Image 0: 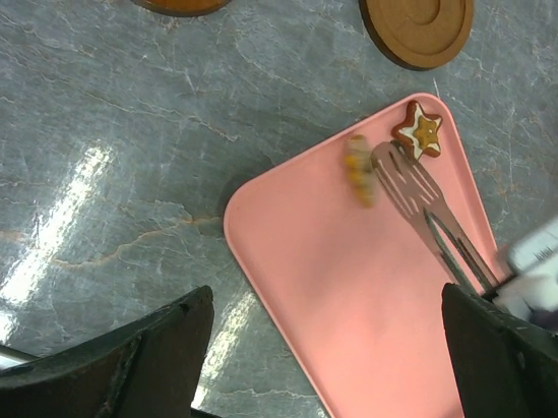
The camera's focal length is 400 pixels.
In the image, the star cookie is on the right.
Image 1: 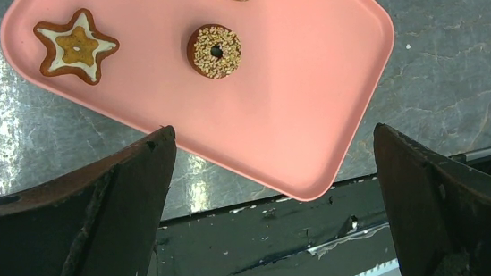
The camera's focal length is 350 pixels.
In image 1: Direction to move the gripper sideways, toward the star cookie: left.
